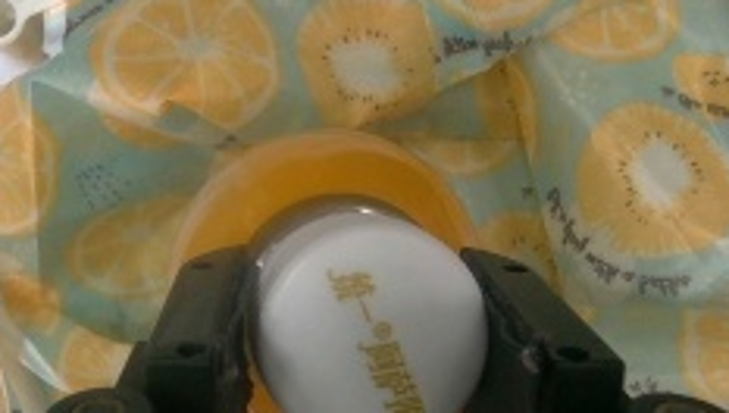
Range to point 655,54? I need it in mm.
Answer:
Point 655,54 sits about 226 mm away.
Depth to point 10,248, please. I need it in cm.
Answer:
About 19.6 cm from the camera.
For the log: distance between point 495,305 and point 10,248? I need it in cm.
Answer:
The distance is about 16.1 cm.
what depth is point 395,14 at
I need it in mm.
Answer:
Close to 202 mm.
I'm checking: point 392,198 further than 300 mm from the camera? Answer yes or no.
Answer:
no
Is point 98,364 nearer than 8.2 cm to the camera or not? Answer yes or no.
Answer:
no
